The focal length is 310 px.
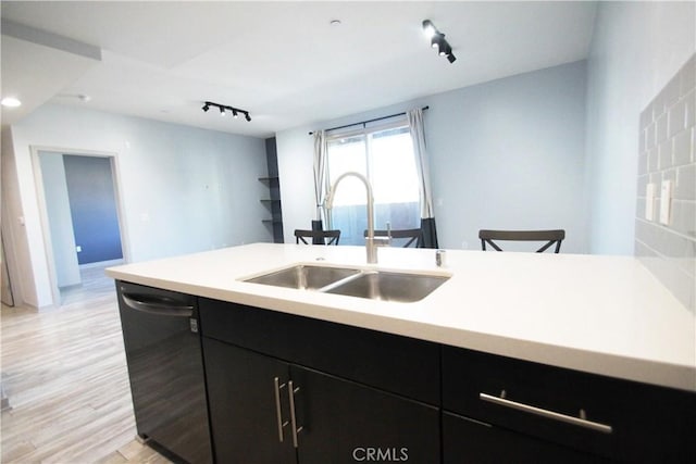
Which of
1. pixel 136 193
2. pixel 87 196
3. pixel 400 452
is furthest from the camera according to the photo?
pixel 87 196

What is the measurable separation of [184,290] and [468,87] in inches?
167

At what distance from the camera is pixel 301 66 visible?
3240 millimetres

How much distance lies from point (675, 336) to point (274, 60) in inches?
134

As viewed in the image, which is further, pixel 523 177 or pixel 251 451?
pixel 523 177

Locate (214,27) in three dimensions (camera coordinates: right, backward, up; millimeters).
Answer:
(-1023, -2369, 1569)

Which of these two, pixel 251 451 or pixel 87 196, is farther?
pixel 87 196

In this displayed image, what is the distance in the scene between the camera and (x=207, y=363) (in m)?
1.18

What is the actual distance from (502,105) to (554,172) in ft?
3.40

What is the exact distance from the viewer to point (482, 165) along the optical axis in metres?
4.09

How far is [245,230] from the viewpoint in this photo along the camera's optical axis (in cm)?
642

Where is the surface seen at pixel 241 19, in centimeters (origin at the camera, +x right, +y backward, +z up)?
(-79, -229, 158)

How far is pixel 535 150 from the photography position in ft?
12.3

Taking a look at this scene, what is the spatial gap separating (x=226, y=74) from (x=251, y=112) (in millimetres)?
1508

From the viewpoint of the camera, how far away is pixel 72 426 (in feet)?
5.84

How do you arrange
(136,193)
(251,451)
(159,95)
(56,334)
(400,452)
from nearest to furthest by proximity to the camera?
1. (400,452)
2. (251,451)
3. (56,334)
4. (159,95)
5. (136,193)

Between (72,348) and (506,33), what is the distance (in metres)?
4.87

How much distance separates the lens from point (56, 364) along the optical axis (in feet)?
8.26

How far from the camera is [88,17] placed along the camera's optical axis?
2.13m

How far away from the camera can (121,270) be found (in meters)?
1.51

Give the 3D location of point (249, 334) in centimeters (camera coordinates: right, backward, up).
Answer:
(-33, -104, -34)

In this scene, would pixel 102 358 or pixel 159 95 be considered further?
pixel 159 95

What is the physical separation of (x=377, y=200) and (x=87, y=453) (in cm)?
424
